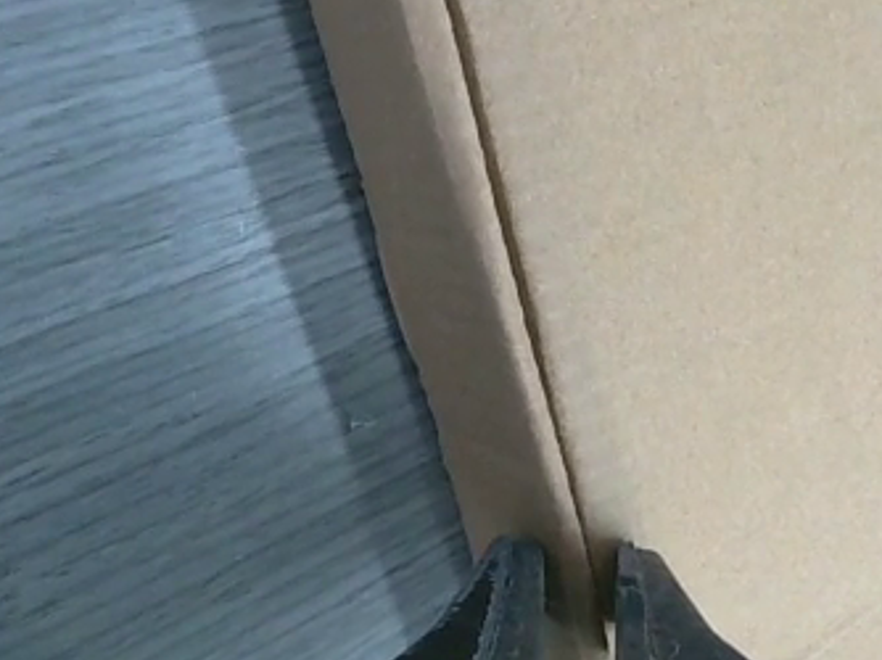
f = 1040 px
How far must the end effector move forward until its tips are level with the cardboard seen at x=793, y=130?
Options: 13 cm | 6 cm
6 cm
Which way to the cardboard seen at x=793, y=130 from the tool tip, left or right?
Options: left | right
right
